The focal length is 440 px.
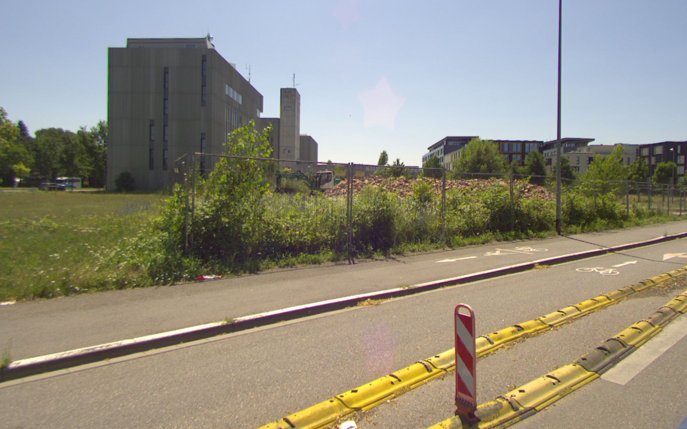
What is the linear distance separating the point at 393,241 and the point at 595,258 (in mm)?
4870

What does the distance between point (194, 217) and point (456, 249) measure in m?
6.27

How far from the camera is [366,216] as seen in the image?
402 inches

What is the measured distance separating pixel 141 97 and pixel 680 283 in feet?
260

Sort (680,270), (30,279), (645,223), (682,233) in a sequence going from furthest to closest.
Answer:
(645,223), (682,233), (680,270), (30,279)

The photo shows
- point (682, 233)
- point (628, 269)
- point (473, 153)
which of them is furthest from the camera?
point (473, 153)

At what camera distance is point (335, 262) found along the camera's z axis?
8.71 metres

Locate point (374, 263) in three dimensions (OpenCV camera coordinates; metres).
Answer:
(0.61, 0.91, 8.73)

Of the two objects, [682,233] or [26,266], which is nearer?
[26,266]

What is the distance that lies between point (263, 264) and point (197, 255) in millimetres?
1126

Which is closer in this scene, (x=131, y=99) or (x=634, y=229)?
(x=634, y=229)

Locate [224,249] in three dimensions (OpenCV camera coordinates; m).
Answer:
(-2.15, 0.60, 8.08)

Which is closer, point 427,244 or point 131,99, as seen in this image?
point 427,244

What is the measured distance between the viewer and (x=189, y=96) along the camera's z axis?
7319 cm

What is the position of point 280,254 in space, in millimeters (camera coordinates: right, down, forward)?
(-1202, 743, 8596)

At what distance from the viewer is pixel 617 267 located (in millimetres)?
9345

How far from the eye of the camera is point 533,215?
15.5 meters

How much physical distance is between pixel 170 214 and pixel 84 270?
2133 mm

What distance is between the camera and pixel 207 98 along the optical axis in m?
73.1

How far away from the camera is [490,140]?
6261 cm

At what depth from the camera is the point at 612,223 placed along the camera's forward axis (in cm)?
1830

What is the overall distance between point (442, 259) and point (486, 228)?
4746 millimetres

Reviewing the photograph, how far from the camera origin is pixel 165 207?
8043 millimetres
